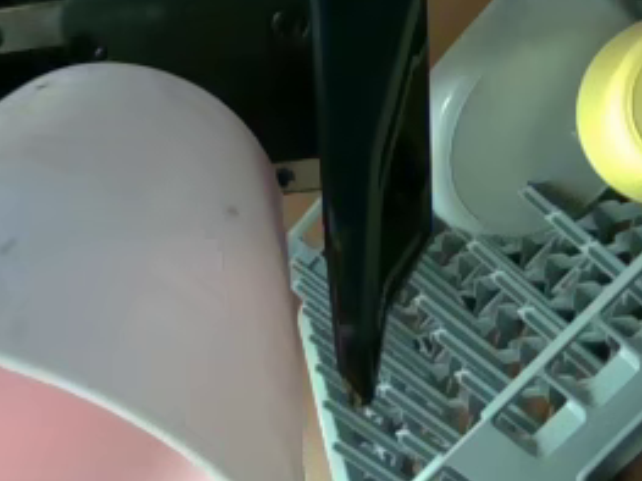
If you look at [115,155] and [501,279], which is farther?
[501,279]

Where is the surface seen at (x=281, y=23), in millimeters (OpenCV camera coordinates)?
(-8, -43, 157)

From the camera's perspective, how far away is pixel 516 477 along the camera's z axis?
17.21 inches

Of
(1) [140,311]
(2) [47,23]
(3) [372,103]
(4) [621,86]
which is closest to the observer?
(1) [140,311]

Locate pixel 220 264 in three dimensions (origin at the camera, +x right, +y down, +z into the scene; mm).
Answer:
(-13, 3, 99)

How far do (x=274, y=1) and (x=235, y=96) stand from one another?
2.3 cm

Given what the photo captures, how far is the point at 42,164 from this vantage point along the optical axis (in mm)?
96

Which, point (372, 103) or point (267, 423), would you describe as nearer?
point (267, 423)

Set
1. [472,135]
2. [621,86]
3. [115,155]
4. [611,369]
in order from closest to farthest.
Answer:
[115,155], [611,369], [621,86], [472,135]

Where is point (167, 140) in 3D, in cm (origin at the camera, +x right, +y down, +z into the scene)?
(-2.3, -1.5, 11.9)

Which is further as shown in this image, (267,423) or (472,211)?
(472,211)

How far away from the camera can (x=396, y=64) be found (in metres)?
0.14

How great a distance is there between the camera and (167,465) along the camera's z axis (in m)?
0.15

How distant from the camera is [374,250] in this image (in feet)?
0.40

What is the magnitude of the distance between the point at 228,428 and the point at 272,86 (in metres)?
0.10

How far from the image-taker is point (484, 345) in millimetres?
588

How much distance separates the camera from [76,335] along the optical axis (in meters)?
0.07

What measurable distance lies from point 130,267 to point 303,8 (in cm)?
8.5

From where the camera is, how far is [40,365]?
6.7cm

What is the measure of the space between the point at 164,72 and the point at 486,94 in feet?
1.28

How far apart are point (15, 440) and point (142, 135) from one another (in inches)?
2.43

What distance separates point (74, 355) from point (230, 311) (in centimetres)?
2.6

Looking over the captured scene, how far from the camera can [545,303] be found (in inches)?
22.38
